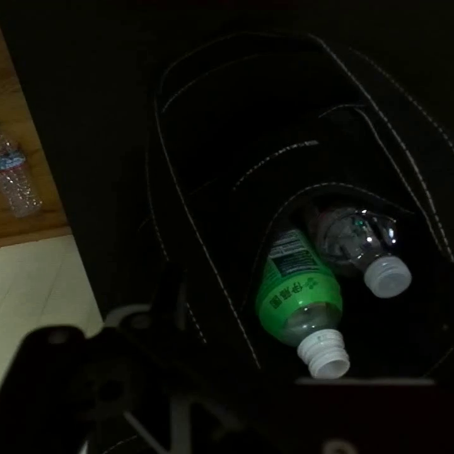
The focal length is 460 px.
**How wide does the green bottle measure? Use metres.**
0.059 meters

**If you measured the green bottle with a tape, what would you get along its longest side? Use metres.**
0.101 meters

